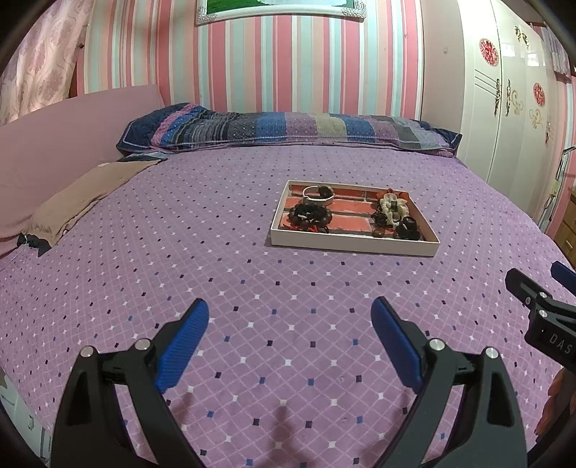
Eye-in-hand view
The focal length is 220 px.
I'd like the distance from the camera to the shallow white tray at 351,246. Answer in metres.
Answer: The camera is 0.39 metres from the shallow white tray at 351,246.
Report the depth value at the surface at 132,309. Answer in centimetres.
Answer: It's about 27 centimetres away.
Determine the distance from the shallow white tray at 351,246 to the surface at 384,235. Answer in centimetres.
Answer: Roughly 11 centimetres.
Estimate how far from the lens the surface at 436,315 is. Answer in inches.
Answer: Approximately 10 inches.
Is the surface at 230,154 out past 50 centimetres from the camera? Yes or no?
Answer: yes
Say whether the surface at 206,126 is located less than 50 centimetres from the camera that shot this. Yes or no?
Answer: no
